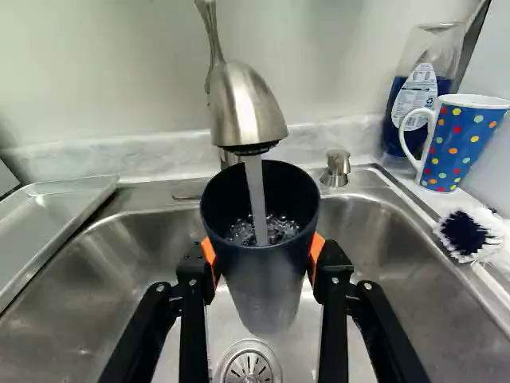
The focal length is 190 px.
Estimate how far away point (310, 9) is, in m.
0.314
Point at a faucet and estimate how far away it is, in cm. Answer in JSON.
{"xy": [245, 108], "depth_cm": 11.7}
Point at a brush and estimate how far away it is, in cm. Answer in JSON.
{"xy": [468, 233], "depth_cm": 20.7}
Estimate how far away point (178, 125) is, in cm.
41.2
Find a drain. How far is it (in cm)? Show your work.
Position in the image: (249, 369)
Opposite edges: (220, 360), (277, 360)
Apparent size = 277 - 220 = 57 px
Real size ~ 10.3 cm
Distance from the camera = focal length * real size / apparent size = 190 * 10.3 / 57 = 34.3 cm
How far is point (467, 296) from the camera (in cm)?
20.1
